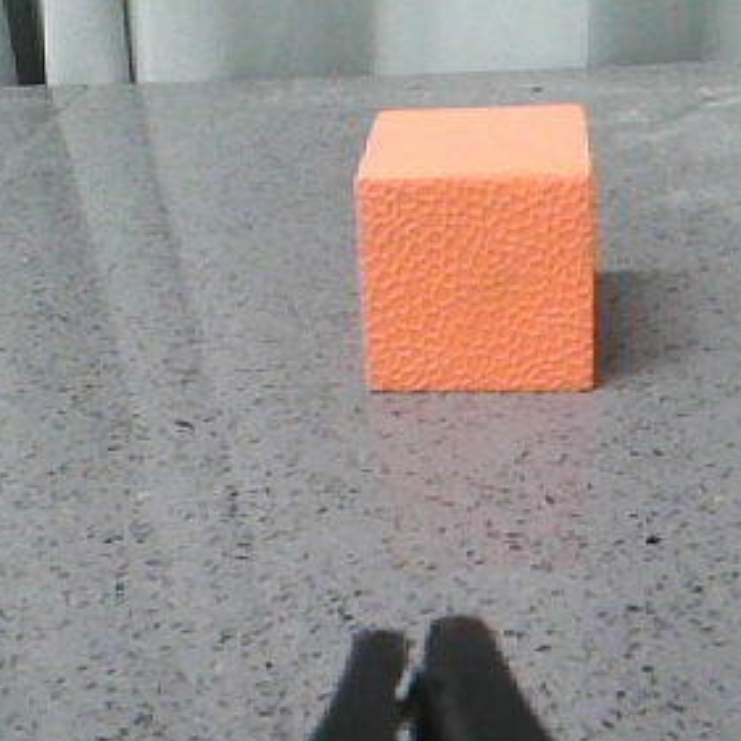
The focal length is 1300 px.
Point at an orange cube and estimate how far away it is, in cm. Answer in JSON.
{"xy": [478, 246], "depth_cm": 32.4}
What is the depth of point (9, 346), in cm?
38.2
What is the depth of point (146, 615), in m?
0.263
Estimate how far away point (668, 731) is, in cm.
22.7
